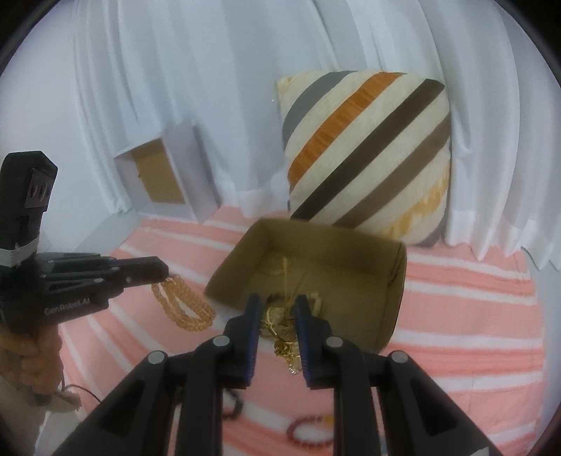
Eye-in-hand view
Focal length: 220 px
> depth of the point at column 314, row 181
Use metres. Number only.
0.434
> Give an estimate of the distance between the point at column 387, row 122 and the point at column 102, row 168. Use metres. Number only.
1.153
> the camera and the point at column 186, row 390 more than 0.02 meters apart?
yes
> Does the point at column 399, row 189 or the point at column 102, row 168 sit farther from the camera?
point at column 102, row 168
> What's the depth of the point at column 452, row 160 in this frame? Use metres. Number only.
0.305
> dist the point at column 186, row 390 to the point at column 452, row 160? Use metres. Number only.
0.507
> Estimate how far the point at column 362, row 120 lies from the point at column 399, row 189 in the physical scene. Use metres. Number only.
0.151
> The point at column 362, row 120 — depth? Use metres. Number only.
0.338
